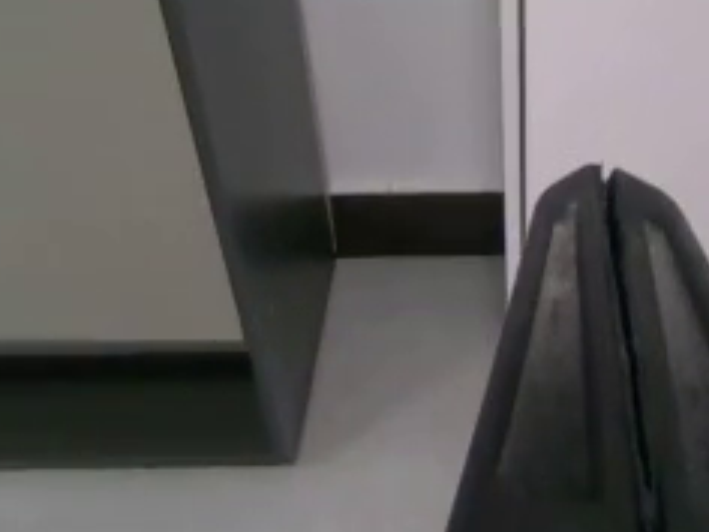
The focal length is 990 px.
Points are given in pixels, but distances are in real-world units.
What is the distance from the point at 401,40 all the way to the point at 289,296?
0.26 meters

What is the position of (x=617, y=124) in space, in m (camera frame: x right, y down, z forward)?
(0.167, -0.090, 0.608)

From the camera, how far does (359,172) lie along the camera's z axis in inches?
40.28

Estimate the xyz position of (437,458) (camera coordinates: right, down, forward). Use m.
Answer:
(0.074, 0.167, 0.857)

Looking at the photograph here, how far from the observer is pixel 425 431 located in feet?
2.90

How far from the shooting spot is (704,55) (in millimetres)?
568

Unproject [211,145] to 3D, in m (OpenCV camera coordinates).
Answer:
(-0.089, -0.078, 0.663)

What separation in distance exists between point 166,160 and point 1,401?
0.37 m

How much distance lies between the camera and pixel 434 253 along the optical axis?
107.2 cm

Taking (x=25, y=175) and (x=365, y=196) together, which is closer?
(x=25, y=175)

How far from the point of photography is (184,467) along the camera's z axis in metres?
0.89

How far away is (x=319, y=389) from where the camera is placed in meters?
0.94

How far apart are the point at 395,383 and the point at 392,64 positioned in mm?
301

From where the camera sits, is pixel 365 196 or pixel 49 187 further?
pixel 365 196

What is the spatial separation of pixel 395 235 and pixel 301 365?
22.2cm

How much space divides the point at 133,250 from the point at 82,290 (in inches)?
2.31

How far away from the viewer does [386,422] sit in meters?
0.90

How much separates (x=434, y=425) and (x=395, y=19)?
372 millimetres

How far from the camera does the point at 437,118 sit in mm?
969

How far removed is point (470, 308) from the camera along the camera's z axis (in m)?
1.00
